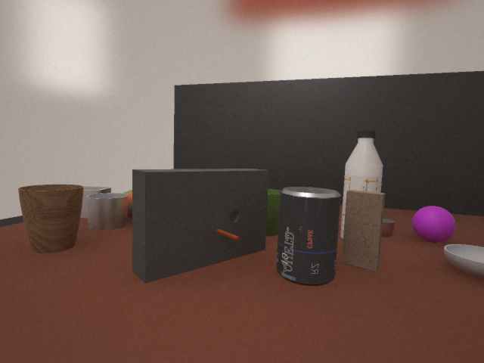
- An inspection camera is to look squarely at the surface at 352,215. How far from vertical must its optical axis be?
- 90 deg
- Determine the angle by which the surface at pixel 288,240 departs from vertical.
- 0 deg
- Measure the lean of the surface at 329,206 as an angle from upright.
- 0 deg
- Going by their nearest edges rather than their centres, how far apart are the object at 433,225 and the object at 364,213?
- 186 mm
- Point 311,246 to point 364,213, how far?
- 111 mm
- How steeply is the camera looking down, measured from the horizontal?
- 5 deg
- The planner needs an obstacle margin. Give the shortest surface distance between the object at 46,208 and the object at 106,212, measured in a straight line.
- 60 mm
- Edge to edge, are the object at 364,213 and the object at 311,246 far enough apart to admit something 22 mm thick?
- Yes
